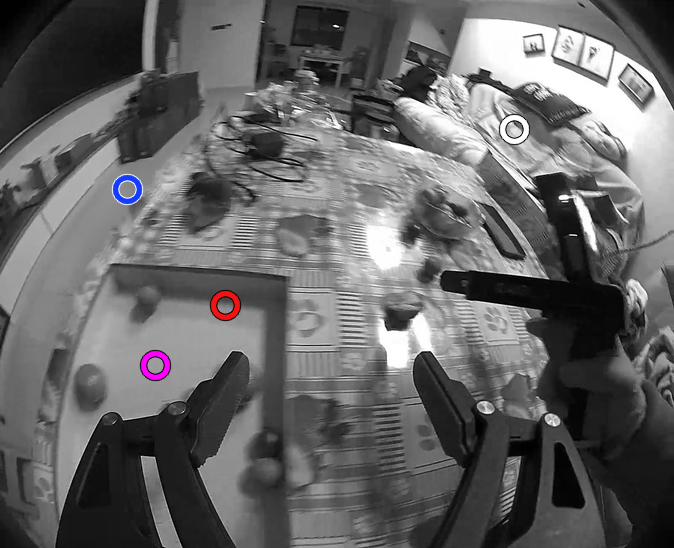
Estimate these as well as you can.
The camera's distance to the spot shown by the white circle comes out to 130.1 cm.
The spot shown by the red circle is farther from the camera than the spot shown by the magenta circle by 5.2 cm.
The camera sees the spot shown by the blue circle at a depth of 117.1 cm.
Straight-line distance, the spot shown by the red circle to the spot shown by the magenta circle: 9.1 cm.
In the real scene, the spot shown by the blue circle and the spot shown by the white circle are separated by 273.4 cm, point to point.
